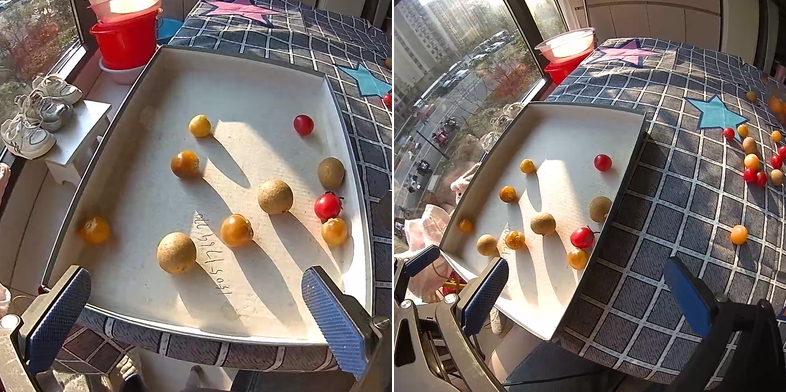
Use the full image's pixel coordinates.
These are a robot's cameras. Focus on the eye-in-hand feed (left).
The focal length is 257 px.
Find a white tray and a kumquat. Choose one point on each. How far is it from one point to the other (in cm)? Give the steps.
White tray: at (127, 109), depth ≈ 21.7 cm
Kumquat: at (237, 230), depth ≈ 16.7 cm
Offset across the image ≈ 13.4 cm
Depth offset = 21.7 − 16.7 = 5.0 cm
Straight-line distance = √(offset across the image² + depth offset²) = √(13.4² + 5.0²) = 14.3 cm
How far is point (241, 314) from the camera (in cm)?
15.6
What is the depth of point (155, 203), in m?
0.198
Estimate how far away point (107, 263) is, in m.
0.172
